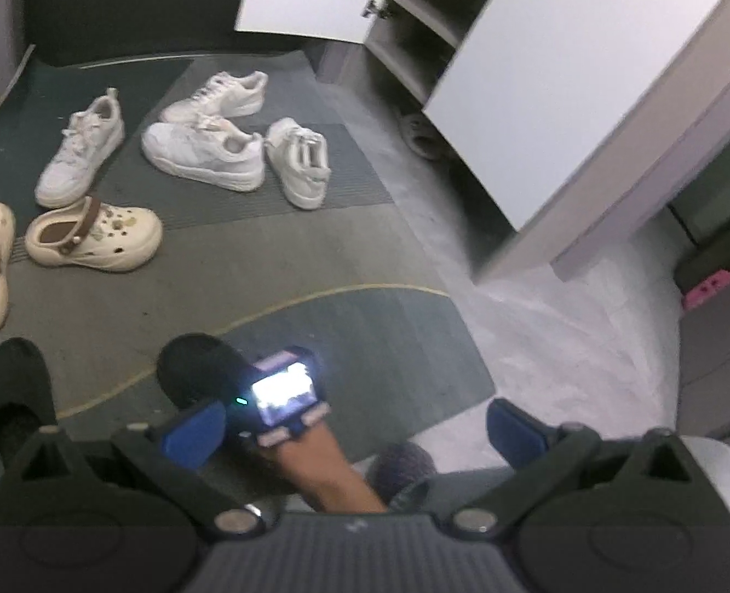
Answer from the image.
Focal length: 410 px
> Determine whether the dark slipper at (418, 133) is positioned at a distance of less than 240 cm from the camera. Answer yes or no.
Yes.
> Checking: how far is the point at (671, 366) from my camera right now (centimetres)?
About 109.9 cm.
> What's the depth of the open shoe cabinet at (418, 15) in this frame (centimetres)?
About 83.8 cm.
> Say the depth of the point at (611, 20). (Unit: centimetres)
About 45.8 cm.
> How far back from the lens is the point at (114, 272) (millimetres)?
About 585 mm.
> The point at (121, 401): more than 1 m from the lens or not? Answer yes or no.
No.
